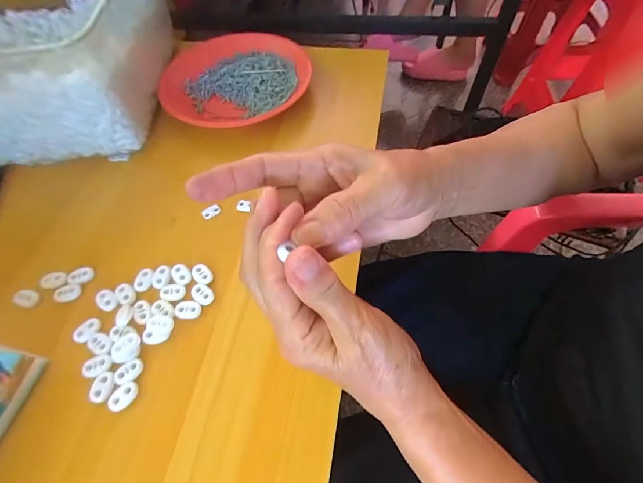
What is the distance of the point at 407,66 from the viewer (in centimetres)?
119.8

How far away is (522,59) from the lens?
3.656 ft

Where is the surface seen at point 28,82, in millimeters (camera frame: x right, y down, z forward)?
(-263, -143, 298)

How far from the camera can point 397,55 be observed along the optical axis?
3.790ft

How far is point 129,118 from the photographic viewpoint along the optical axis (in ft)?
1.161

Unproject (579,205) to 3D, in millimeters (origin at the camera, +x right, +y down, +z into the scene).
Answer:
(297, -42, 382)

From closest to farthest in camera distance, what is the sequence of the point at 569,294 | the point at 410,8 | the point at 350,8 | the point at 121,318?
the point at 121,318, the point at 569,294, the point at 410,8, the point at 350,8

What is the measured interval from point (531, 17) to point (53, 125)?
49.57 inches

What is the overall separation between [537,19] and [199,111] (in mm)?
1138

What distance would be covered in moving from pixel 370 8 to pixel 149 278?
1.751 metres

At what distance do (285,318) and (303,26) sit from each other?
67.1cm

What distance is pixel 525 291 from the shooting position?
418 millimetres

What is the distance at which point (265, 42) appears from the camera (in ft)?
1.540

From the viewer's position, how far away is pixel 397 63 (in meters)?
1.208

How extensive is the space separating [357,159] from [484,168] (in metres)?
0.117

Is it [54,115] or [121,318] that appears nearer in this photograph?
[121,318]

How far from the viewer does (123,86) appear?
1.119 feet

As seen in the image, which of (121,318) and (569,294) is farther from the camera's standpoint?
(569,294)

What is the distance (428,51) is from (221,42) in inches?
38.33

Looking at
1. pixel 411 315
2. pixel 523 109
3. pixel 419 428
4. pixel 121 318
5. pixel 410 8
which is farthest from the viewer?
pixel 523 109

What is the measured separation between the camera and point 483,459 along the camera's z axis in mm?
199

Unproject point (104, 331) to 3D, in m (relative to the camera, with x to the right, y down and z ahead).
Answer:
(-0.186, 0.077, 0.284)

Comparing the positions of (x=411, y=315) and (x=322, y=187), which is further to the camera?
(x=411, y=315)
